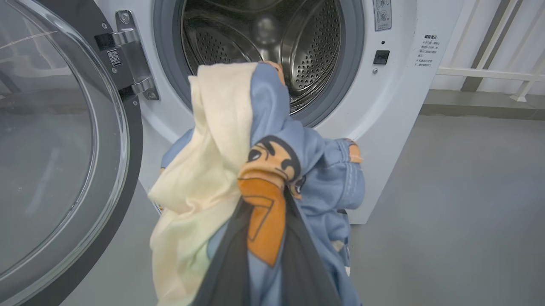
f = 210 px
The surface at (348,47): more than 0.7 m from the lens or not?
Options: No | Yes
No
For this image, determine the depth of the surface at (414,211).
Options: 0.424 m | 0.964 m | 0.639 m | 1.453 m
0.639 m
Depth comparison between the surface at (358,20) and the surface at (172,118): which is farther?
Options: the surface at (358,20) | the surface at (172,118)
the surface at (172,118)
